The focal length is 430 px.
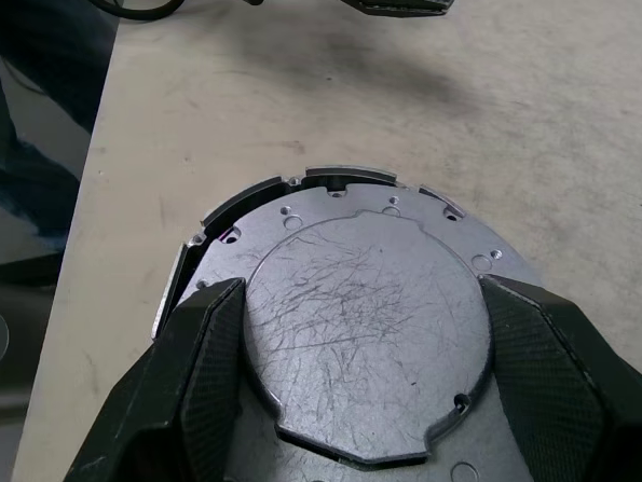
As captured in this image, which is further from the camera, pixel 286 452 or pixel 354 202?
pixel 354 202

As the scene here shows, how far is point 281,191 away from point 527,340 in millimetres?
77

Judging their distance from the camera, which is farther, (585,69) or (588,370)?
(585,69)

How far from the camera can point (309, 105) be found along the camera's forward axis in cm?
18.8

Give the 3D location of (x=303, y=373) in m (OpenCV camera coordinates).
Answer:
(-0.004, 0.028, 0.089)

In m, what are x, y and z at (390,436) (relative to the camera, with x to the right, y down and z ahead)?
(0.013, 0.037, 0.081)

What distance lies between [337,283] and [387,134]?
9.4 cm

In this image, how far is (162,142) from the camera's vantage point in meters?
0.180

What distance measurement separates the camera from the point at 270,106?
0.189 metres

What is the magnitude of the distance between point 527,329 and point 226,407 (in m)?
0.059

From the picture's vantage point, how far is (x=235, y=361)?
90 mm

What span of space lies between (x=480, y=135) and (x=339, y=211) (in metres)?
0.088

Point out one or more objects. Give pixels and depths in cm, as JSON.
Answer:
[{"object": "lid", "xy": [364, 330], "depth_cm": 9.5}]

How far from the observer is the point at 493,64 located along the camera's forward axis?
194 mm

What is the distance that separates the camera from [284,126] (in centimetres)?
18.2

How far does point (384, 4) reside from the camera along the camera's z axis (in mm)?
157

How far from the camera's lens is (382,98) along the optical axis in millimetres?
186

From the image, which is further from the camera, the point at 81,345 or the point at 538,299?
the point at 81,345
